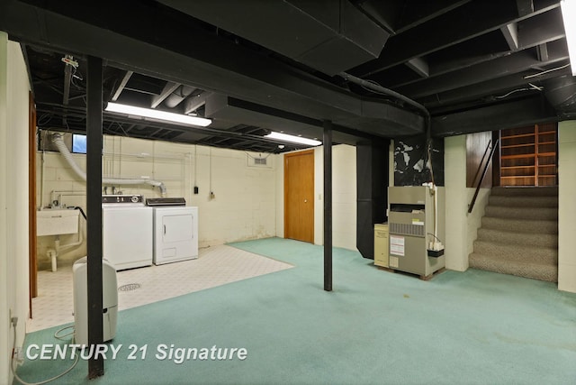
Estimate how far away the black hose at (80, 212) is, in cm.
450.4
